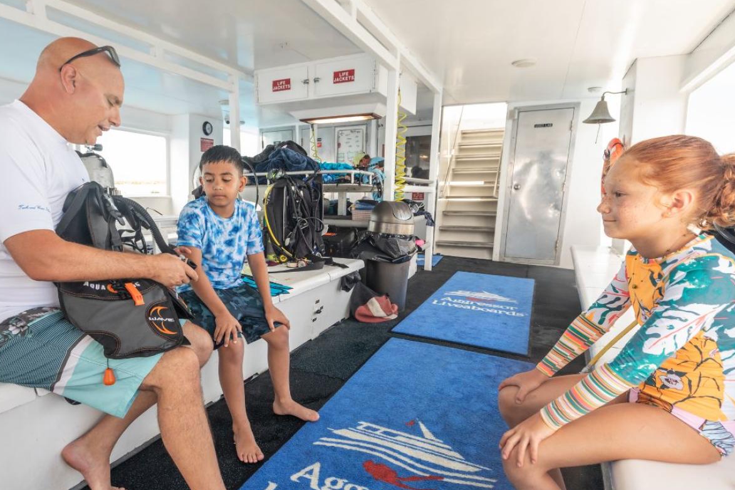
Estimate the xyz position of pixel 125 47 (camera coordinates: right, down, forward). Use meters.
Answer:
(-1.95, -1.58, 2.98)

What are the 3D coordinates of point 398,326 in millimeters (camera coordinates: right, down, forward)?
(248, 650, 2998)

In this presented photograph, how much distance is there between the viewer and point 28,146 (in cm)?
99

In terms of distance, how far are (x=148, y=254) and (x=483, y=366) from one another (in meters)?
1.97

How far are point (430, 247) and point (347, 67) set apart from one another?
8.41ft

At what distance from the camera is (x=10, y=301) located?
3.38 ft

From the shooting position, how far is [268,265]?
2.79 meters

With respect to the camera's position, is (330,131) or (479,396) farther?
(330,131)

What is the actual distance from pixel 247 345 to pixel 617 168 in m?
1.84

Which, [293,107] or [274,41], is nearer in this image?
[274,41]

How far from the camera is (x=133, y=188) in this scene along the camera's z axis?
7.46 m

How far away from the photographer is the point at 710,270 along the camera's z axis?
2.72 feet

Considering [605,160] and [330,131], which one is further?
[330,131]

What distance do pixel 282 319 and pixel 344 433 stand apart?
0.57 m

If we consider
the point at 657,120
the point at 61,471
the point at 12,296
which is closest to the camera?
the point at 12,296

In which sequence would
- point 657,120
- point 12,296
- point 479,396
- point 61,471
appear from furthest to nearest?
point 657,120 → point 479,396 → point 61,471 → point 12,296

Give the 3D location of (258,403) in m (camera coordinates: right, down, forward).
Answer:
(-0.55, 0.79, 1.89)

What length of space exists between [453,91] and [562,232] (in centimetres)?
273

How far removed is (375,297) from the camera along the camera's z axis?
3.16m

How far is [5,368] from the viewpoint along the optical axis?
1021 millimetres

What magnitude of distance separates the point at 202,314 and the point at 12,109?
2.96 feet

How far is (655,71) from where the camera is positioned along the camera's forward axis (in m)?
3.91

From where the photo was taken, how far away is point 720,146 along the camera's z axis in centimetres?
342
